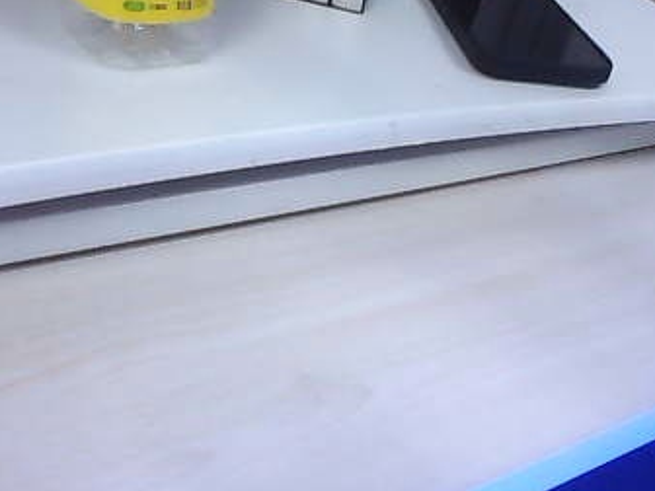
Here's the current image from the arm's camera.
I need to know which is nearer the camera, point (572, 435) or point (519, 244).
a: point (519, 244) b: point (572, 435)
b
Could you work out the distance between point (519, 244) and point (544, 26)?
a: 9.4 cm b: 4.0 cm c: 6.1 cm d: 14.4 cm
d
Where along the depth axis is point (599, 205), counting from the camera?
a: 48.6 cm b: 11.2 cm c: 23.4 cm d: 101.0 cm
a
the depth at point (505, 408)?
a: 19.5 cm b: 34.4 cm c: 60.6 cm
b
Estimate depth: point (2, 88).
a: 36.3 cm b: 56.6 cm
a
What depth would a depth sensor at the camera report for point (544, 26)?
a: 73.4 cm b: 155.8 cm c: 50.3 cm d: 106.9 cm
c
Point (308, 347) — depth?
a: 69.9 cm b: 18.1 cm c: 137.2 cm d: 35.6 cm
d
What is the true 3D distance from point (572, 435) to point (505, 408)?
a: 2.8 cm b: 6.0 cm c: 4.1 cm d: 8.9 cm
a
